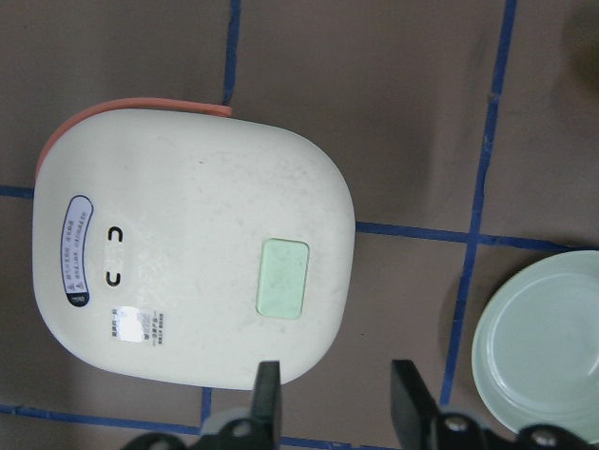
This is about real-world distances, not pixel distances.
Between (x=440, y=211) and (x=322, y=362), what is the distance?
0.193 metres

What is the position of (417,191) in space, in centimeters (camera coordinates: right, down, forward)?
(11.2, -3.2, 41.6)

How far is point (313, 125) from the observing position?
0.408 meters

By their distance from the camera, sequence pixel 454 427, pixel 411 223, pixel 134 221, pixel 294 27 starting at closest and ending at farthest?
pixel 454 427, pixel 134 221, pixel 294 27, pixel 411 223

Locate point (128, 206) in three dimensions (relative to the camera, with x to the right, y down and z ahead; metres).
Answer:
(-0.092, -0.010, 0.239)

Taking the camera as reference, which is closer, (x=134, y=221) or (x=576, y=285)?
(x=134, y=221)

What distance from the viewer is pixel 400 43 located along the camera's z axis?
1.287ft

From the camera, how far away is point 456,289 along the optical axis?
43.2cm

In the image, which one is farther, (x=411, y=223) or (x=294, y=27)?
(x=411, y=223)

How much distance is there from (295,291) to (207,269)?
5.0 cm

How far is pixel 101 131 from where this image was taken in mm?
239

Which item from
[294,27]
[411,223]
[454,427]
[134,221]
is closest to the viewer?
[454,427]

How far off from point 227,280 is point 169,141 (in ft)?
0.266

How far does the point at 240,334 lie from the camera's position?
0.820 ft

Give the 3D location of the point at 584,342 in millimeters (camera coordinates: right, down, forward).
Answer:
(282, 116, 429)

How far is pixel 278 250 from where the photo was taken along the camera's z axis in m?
0.239

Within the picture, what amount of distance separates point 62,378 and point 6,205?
0.189 metres

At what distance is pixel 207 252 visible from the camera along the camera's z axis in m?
0.241

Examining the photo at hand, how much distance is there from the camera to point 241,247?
24.0 cm

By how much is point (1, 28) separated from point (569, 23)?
20.29 inches

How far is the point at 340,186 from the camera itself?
0.248 m

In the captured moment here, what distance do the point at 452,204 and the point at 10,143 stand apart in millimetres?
428

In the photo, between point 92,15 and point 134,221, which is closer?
point 134,221
